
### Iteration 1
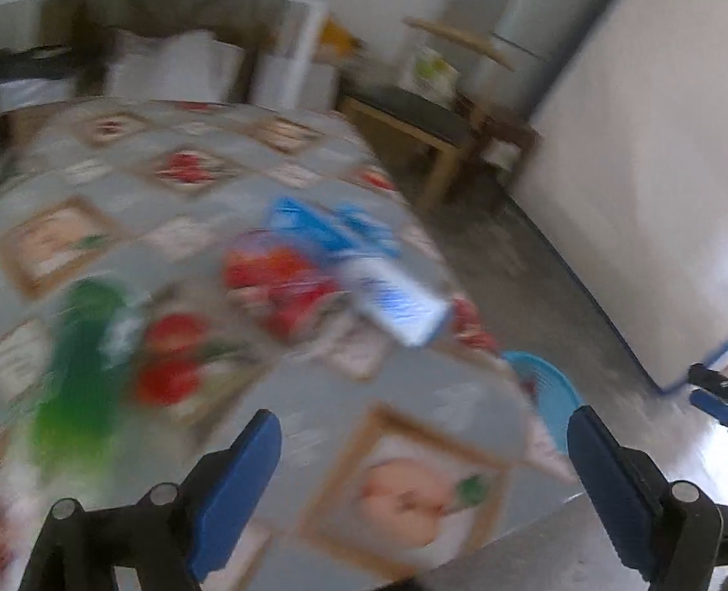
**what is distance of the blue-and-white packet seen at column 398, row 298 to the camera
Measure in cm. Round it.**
35

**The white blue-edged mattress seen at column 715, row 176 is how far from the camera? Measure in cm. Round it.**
99

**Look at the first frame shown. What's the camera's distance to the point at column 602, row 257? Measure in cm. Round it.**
146


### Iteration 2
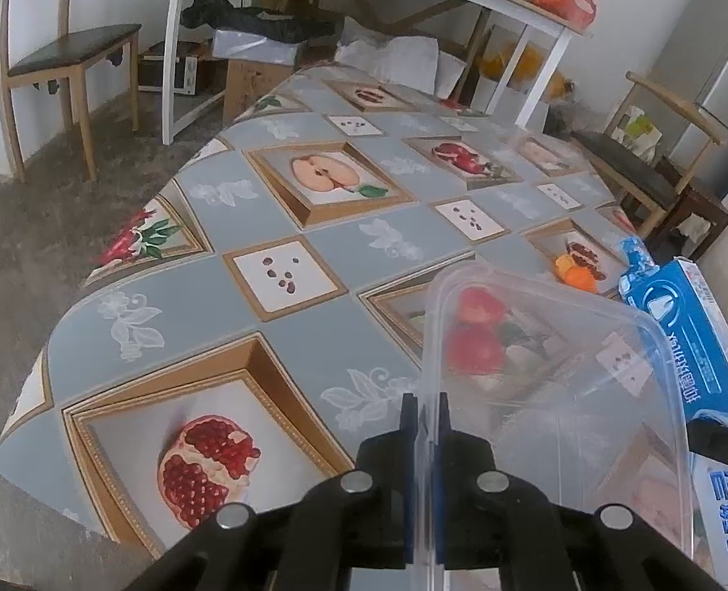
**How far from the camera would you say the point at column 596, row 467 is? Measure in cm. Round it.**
14

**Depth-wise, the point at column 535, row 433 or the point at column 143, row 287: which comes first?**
point at column 535, row 433

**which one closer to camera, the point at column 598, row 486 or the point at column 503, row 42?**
point at column 598, row 486

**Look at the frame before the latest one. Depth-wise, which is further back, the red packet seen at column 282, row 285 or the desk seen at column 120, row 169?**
desk

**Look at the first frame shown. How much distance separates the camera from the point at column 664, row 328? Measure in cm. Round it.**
120


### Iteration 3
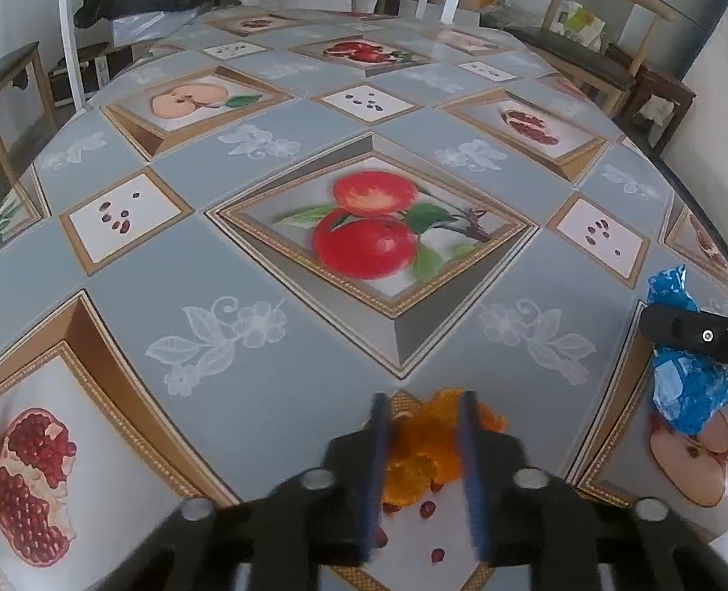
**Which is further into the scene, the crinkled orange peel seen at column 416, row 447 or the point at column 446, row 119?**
point at column 446, row 119

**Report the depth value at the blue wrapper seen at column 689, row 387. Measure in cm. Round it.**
13

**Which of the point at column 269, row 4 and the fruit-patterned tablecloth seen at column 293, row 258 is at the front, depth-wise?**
fruit-patterned tablecloth seen at column 293, row 258

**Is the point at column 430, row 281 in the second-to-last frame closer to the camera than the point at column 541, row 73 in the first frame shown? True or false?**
true

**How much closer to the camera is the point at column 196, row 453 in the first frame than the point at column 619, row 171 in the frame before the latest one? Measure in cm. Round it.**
75

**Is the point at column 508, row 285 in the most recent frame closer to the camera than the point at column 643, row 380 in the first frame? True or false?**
true

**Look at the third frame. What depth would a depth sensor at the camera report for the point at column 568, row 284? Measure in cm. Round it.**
19

